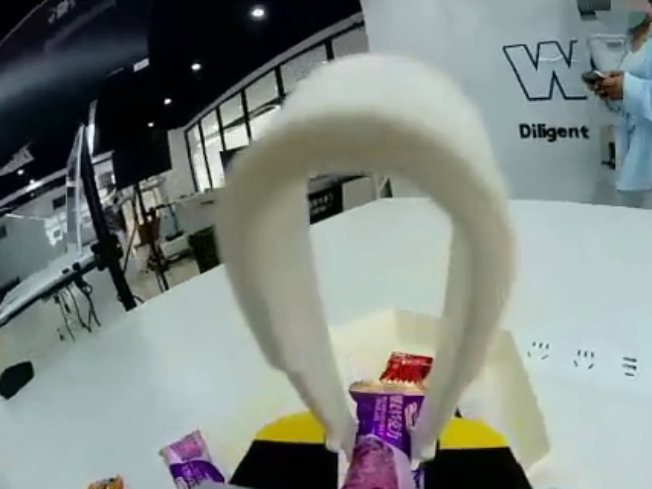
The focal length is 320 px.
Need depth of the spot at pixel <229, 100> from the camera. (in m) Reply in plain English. The estimated depth of the spot at pixel <229, 100> from the camera is 4.6 m.
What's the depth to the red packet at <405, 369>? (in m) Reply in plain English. The distance from the camera to the red packet at <405, 369> is 0.2 m.
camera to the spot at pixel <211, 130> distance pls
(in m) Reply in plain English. Looking through the camera, the spot at pixel <211, 130> is about 5.1 m away.
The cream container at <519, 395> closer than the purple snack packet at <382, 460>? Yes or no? no
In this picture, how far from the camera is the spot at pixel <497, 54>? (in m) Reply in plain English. The camera sees the spot at pixel <497, 54> at a depth of 1.8 m.
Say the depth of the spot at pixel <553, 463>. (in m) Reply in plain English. Seen from the camera, the spot at pixel <553, 463> lies at a depth of 0.1 m.
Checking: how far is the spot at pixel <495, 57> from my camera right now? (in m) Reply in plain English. The distance between the lens and the spot at pixel <495, 57> is 1.8 m.
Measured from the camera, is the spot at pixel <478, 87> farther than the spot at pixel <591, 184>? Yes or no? yes
